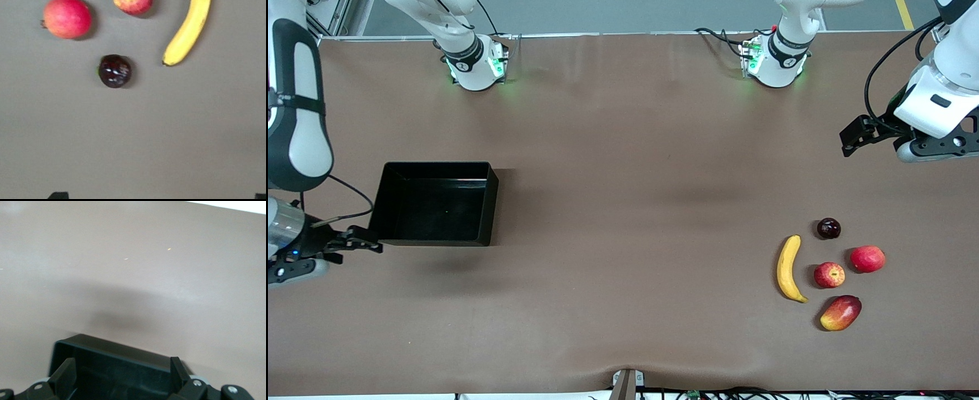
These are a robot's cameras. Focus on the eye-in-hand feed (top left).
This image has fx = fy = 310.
farther from camera (the point at [126, 148] vs the banana at [189, 13]):
point at [126, 148]
the point at [239, 158] distance from viewpoint (inches):
23.2
the point at [232, 53] camera range (inches):
22.1
